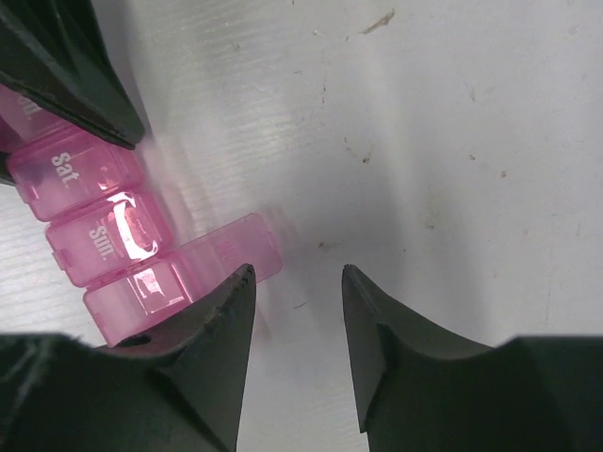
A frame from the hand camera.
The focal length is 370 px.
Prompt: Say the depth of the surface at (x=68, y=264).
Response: About 14.2 centimetres.

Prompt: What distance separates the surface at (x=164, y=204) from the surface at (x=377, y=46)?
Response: About 11.5 centimetres.

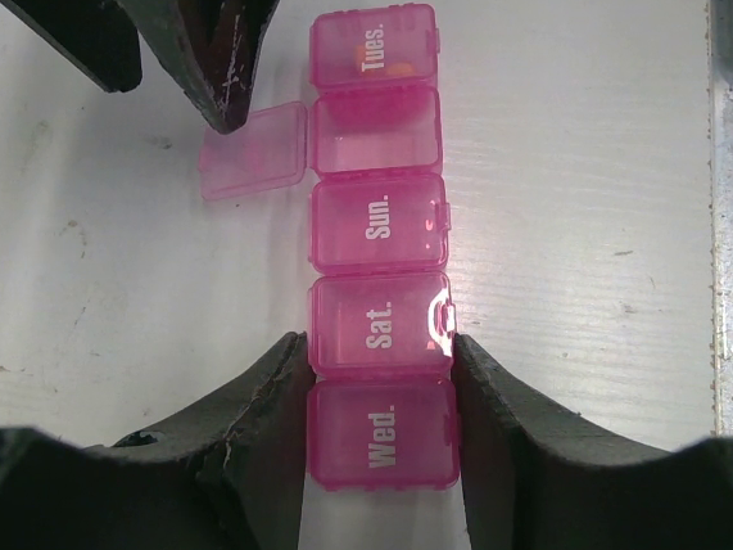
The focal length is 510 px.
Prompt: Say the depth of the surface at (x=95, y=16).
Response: About 14.4 centimetres.

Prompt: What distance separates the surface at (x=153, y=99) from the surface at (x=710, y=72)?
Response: About 19.6 centimetres.

